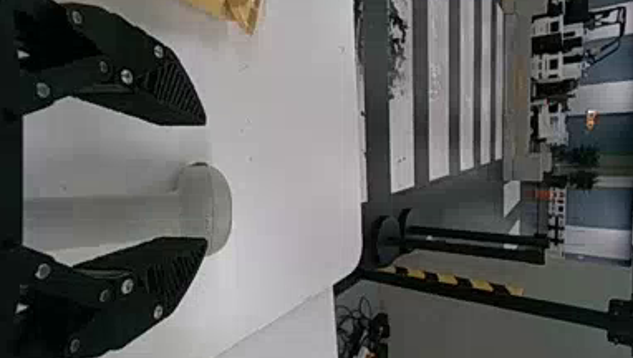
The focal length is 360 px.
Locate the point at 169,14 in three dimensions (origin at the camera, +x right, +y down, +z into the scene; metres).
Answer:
(-0.118, -0.133, 0.291)

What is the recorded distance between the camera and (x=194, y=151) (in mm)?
314

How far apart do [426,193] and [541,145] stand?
23.881ft

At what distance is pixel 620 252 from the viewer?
11.369 metres

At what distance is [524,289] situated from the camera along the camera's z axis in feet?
6.335

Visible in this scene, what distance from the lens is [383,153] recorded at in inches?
89.70

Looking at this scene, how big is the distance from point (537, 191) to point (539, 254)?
10.168 meters

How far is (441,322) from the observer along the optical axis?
2093 millimetres

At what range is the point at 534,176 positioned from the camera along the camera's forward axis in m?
5.677

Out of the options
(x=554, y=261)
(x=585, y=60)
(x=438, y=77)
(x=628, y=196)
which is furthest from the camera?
(x=628, y=196)

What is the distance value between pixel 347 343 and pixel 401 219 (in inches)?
37.61

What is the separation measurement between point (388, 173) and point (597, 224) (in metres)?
13.164

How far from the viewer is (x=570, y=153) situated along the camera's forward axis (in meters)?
12.112

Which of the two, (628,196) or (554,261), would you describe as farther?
(628,196)

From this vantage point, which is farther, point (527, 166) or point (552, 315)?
point (527, 166)

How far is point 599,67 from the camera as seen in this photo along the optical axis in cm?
1152.0

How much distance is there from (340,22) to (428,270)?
79.66 inches

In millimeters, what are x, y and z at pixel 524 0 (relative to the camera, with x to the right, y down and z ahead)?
(3233, -2774, 5483)

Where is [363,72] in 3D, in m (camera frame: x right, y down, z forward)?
(0.270, -0.611, 2.050)

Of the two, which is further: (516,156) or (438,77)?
(516,156)

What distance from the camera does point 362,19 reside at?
2.005 meters

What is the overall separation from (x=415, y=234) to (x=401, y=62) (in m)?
1.226

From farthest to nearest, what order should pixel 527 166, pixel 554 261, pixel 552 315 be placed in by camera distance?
1. pixel 527 166
2. pixel 554 261
3. pixel 552 315
